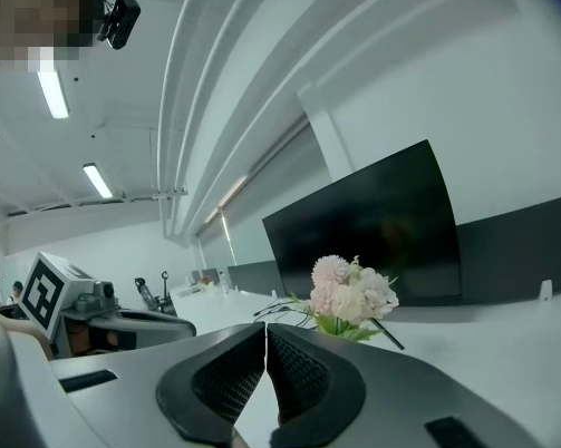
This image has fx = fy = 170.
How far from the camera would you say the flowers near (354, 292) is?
198 mm
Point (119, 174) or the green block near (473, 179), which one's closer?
Not in this picture
